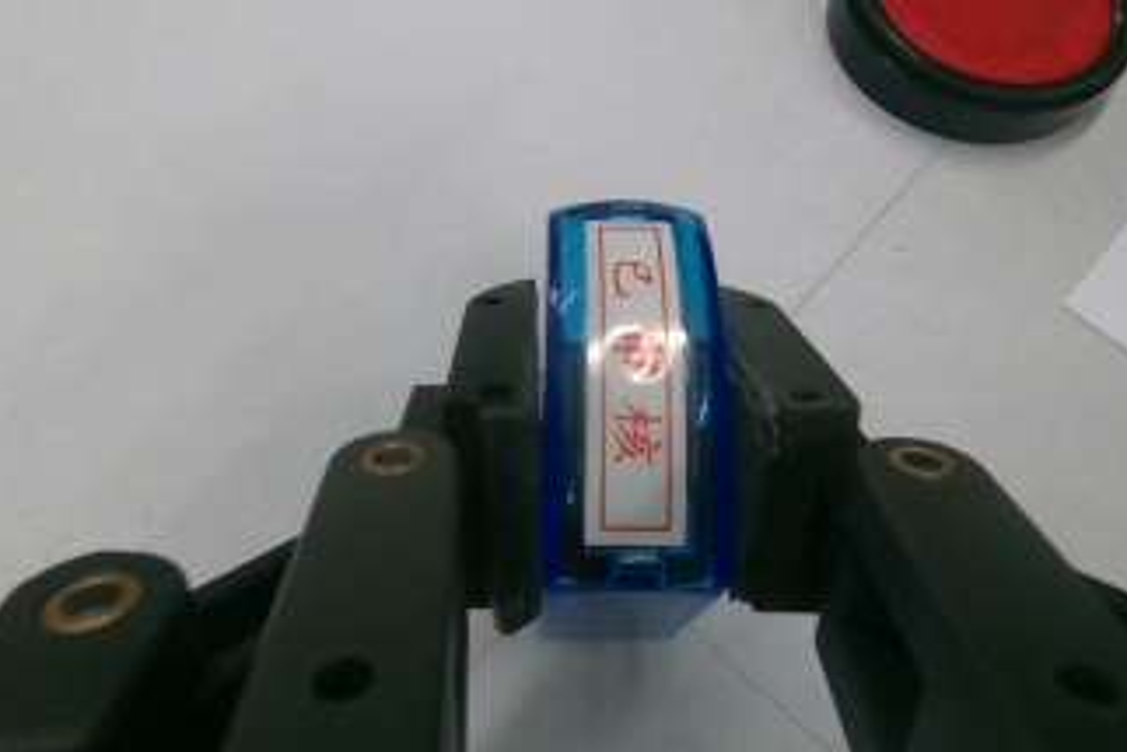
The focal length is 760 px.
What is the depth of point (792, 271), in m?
0.159
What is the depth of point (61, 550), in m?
0.134
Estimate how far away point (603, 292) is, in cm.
10.1
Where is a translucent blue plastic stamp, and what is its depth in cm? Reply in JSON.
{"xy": [638, 414], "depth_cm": 9.6}
